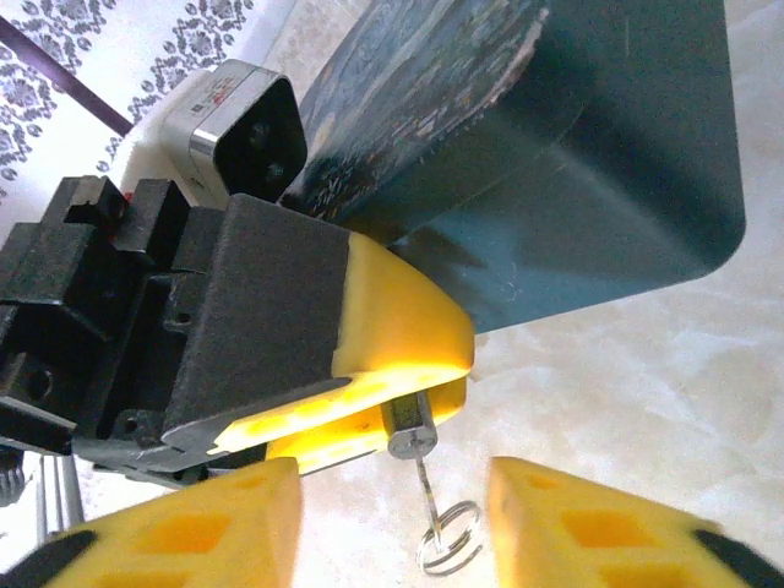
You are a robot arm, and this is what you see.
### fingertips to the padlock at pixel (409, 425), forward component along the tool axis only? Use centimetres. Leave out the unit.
2.4

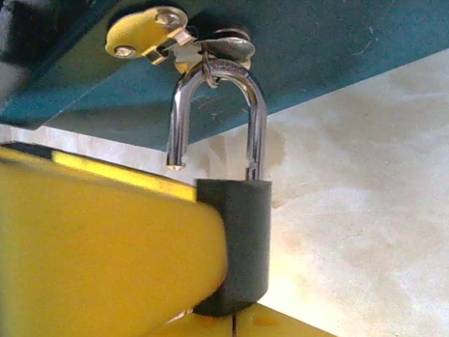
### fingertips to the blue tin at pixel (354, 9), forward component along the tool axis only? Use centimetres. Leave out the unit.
1.9

